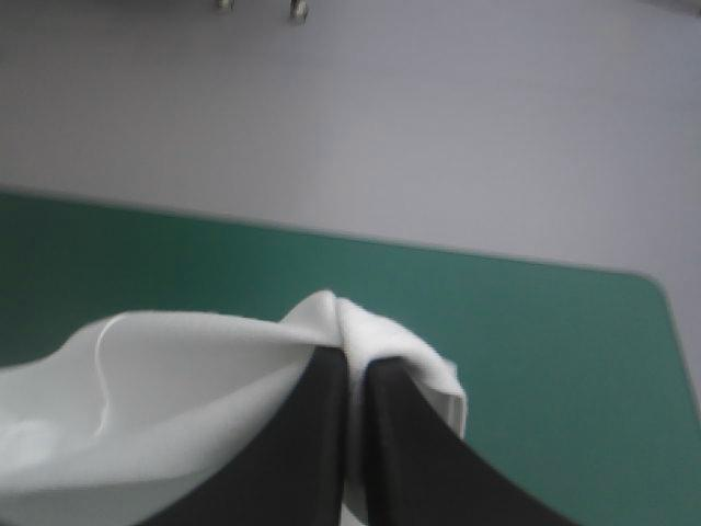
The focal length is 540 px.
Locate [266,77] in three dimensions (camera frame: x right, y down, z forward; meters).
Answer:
(-0.137, -0.266, 0.899)

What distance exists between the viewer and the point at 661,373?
603 mm

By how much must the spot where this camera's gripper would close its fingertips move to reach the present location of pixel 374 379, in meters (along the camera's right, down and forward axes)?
(0.003, -0.006, -0.023)

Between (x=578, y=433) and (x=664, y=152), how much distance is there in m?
0.52

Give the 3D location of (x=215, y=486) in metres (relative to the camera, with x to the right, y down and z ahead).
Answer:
(-0.017, 0.031, 0.068)

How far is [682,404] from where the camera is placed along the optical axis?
1.909 ft

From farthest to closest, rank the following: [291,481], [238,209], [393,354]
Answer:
[238,209], [393,354], [291,481]

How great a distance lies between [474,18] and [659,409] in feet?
2.68

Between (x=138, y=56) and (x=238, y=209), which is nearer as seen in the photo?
(x=238, y=209)

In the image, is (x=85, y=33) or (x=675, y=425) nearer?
(x=675, y=425)

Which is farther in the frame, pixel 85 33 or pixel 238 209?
pixel 85 33

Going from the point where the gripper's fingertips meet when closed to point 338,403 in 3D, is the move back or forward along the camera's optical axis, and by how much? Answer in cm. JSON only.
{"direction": "back", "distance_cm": 3.0}

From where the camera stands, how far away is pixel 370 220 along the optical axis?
2.354 feet

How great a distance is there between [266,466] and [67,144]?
2.645 feet

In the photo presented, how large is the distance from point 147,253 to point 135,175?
0.444 feet

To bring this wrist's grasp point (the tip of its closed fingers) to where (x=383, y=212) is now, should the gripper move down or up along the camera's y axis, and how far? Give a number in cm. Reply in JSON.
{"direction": "up", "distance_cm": 6.7}

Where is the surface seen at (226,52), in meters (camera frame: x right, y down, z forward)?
(-0.211, -0.318, 0.933)

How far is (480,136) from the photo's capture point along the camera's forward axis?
85.3cm

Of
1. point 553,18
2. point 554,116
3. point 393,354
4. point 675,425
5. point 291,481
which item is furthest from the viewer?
point 553,18

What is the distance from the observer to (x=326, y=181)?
0.76 meters

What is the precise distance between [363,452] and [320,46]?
953 mm

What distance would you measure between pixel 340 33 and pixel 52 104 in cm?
50.2

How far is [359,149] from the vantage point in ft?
2.65

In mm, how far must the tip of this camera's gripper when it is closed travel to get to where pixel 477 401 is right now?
485

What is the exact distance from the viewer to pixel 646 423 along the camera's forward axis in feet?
1.86

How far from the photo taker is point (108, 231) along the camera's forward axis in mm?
677

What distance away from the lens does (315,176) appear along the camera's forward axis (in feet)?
2.50
